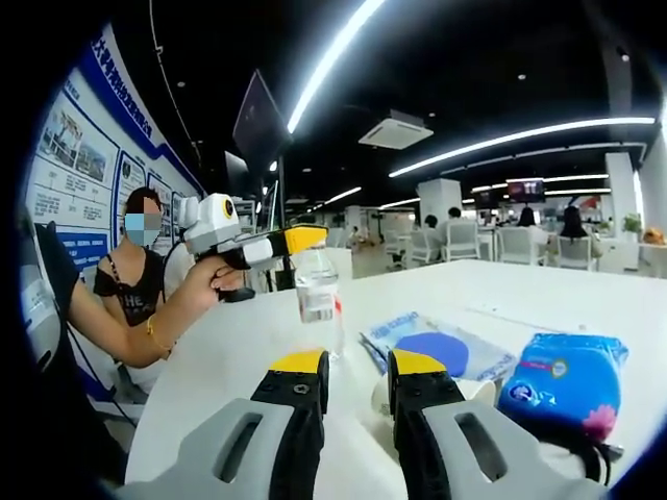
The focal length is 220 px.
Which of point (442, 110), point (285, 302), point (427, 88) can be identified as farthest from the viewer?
point (442, 110)

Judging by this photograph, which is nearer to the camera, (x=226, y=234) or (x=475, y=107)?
(x=226, y=234)

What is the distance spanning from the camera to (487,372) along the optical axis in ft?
0.566

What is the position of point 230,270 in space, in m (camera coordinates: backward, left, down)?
(-0.261, 0.162, 0.022)

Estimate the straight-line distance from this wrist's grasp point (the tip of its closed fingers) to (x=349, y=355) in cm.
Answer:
20.0

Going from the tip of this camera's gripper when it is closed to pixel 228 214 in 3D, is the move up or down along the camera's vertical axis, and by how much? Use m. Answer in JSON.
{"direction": "up", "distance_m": 0.108}

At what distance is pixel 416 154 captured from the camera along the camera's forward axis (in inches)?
168.85

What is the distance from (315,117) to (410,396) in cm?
363.8

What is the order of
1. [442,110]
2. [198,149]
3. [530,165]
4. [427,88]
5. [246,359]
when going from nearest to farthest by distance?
[246,359], [427,88], [442,110], [198,149], [530,165]

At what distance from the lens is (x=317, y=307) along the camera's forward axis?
0.876 ft

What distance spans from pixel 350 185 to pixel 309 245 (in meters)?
5.195

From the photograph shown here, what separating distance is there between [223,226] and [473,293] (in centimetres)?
58.4

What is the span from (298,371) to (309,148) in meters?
4.533

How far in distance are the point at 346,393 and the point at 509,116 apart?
4133mm

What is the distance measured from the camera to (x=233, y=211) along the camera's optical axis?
0.910ft

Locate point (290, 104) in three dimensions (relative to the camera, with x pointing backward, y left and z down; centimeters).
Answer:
(-242.0, 85.5, -201.9)

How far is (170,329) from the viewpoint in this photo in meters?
0.203

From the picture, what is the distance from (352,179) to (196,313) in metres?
5.290

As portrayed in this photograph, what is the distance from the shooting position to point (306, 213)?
16.991 ft

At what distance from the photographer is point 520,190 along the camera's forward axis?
234.7 centimetres

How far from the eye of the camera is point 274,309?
1.711 ft

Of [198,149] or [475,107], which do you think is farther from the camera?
[198,149]

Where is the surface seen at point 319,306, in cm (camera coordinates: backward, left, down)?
(-26.7, 4.2, 6.6)

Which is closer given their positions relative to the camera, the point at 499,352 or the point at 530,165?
the point at 499,352

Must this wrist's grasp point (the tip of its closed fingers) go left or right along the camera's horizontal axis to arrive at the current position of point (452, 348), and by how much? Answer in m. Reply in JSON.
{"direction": "right", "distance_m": 0.118}

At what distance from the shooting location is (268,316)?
1.566ft

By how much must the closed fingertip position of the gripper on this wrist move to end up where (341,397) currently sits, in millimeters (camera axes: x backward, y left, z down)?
(-82, 25, 105)
